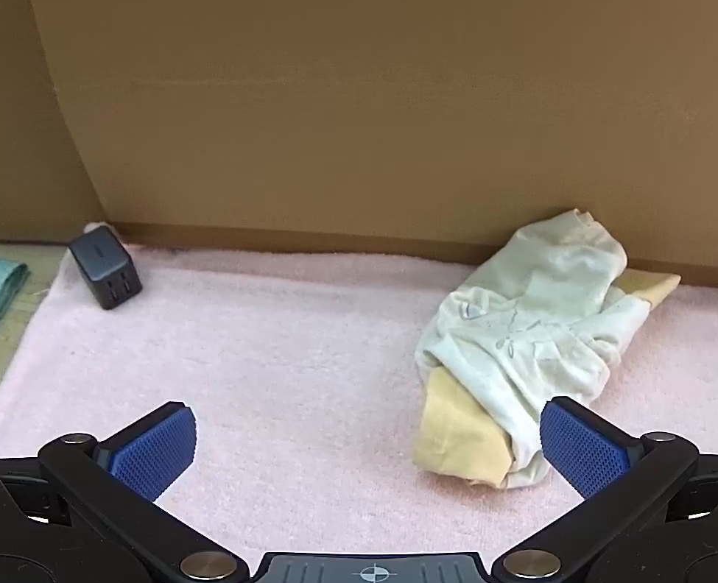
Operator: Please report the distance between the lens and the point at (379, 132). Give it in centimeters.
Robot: 35.4 centimeters
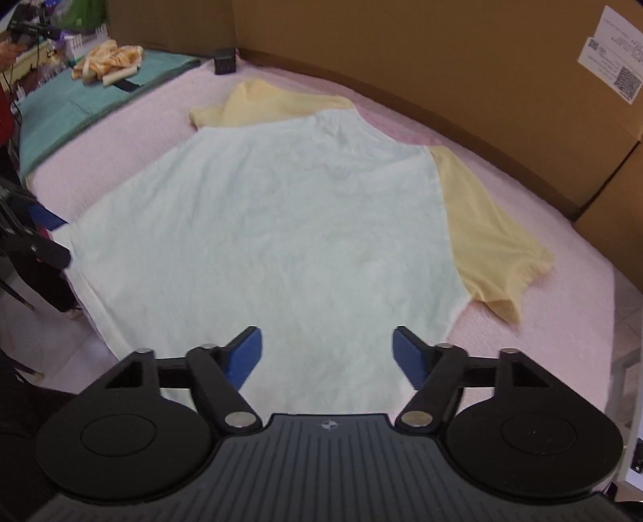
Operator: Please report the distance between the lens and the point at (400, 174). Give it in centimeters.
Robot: 31.3 centimeters
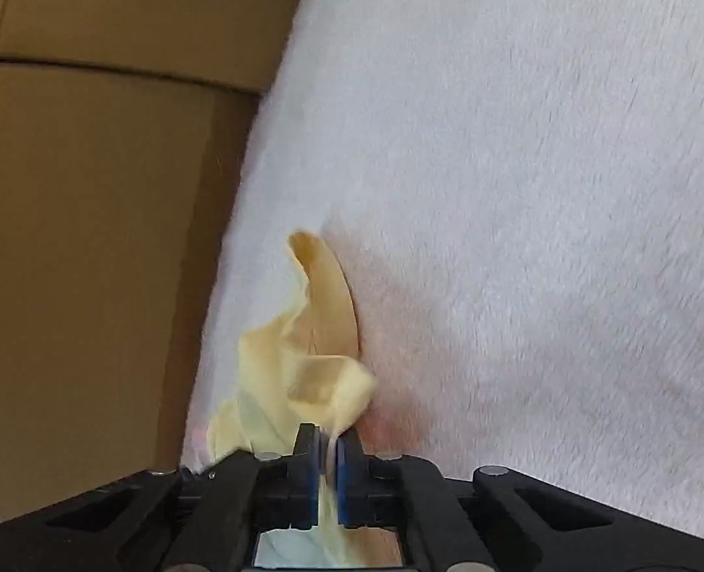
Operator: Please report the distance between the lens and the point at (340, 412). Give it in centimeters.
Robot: 15.5 centimeters
